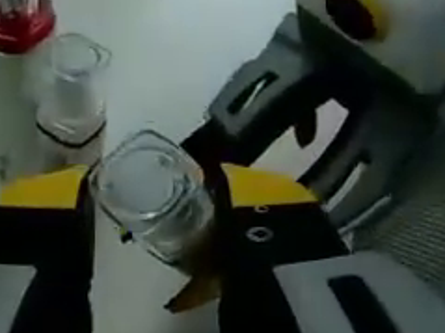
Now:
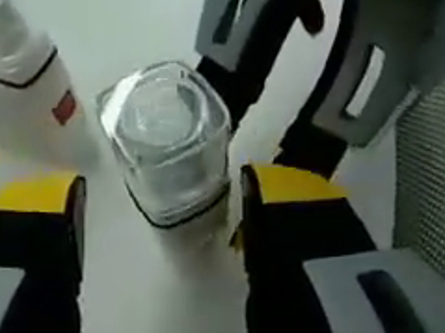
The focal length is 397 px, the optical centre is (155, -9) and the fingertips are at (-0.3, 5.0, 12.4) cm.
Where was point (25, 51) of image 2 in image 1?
[86, 119]
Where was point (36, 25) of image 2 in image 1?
[97, 97]
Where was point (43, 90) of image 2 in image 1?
[87, 154]
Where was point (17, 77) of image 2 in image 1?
[70, 137]
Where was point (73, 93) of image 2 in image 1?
[100, 161]
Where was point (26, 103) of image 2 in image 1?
[68, 161]
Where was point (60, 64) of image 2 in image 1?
[103, 134]
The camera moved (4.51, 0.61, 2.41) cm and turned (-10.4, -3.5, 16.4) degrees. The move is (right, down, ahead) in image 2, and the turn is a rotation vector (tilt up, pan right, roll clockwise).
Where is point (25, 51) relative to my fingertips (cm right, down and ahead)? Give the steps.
In image 1: (86, 119)
Lens distortion: small
Without the rotation = (86, 119) rotated by (10.4, 3.5, -16.4) degrees = (140, 53)
Shift in x = 140 - 25 = 115 px
Pixels from centre = 140 - 155 = -15 px
Depth = (focal length × move right - pixels from centre × move ahead) / shift = (397 × 4.51 - (-15) × 2.41) / 115 = (1790.47 - (-36.15)) / 115 = 1826.62 / 115 = 15.9 cm
Right of the camera ≈ -5.5 cm
Down from the camera ≈ 2.5 cm
Offset = (right, down, depth) - fingertips = (-5.5, 2.5, 15.9) - (-0.3, 5.0, 12.4) = (-5.2, -2.5, 3.5) cm
Between the fingers? no
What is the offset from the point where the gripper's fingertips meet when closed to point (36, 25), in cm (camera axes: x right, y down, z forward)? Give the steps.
In image 1: (97, 97)
Lens distortion: small
Without the rotation = (97, 97) rotated by (10.4, 3.5, -16.4) degrees = (144, 31)
Shift in x = 144 - 36 = 108 px
Pixels from centre = 144 - 155 = -11 px
Depth = (focal length × move right - pixels from centre × move ahead) / shift = (397 × 4.51 - (-11) × 2.41) / 108 = (1790.47 - (-26.51)) / 108 = 1816.98 / 108 = 16.8 cm
Right of the camera ≈ -5.3 cm
Down from the camera ≈ 1.5 cm
Offset = (right, down, depth) - fingertips = (-5.3, 1.5, 16.8) - (-0.3, 5.0, 12.4) = (-5.0, -3.5, 4.4) cm
Between the fingers? no
